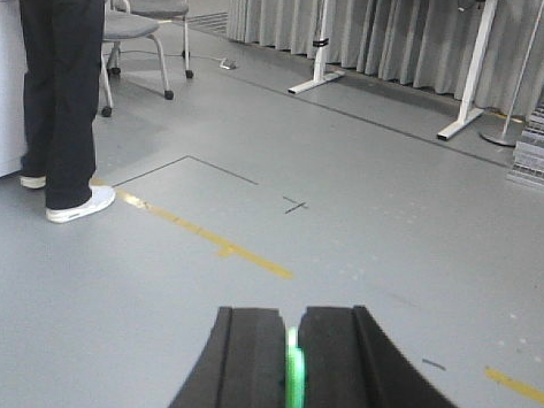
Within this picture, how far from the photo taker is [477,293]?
1.919m

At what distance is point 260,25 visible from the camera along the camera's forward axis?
449.6 centimetres

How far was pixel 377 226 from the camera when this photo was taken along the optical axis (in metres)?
2.256

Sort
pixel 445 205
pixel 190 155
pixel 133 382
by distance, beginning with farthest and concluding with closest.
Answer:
pixel 190 155 > pixel 445 205 > pixel 133 382

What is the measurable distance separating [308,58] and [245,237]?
8.664ft

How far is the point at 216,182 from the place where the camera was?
248.4 cm

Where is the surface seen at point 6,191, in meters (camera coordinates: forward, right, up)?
(2.277, -1.036, 0.050)

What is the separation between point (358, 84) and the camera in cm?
393.6

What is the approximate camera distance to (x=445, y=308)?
6.021 feet

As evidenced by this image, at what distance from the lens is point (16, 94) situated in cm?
220.7

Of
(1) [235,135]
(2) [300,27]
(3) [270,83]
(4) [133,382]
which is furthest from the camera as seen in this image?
(2) [300,27]

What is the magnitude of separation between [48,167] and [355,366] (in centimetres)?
214.2

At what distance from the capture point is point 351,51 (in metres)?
4.107

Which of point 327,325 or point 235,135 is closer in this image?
point 327,325

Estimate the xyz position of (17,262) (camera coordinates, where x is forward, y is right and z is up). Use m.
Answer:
(1.879, -0.817, -0.189)

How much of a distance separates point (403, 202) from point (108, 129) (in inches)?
59.33

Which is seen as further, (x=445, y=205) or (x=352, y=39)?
(x=352, y=39)

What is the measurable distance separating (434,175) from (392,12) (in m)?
1.549

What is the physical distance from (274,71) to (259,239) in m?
2.196

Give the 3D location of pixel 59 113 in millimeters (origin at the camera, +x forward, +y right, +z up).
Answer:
(1976, -724, 311)

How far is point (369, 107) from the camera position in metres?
3.530

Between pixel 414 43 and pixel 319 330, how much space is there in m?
3.959
